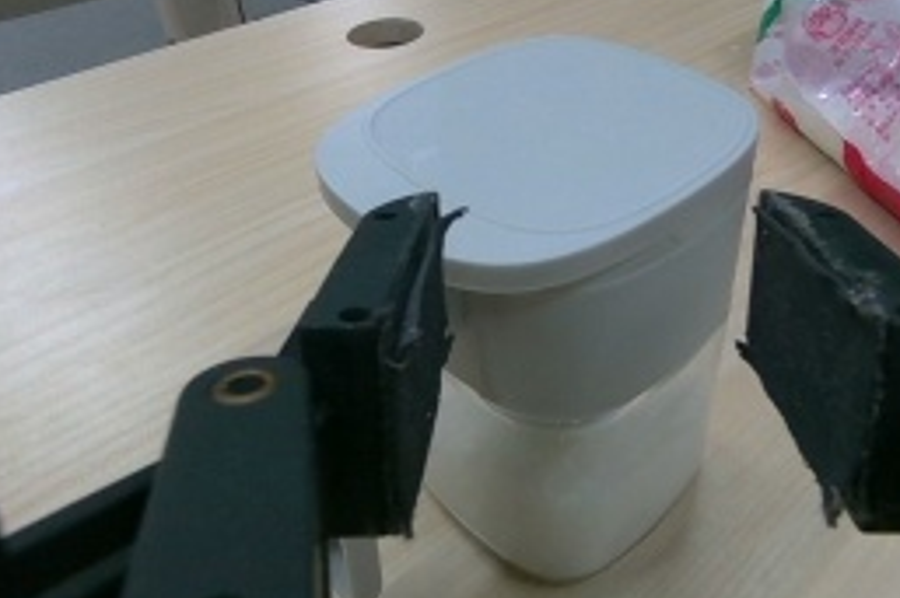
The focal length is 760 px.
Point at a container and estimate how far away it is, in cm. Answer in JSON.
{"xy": [551, 232], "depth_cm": 13.1}
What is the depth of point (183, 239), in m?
0.316
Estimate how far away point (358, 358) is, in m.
0.072
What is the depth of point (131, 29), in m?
1.916
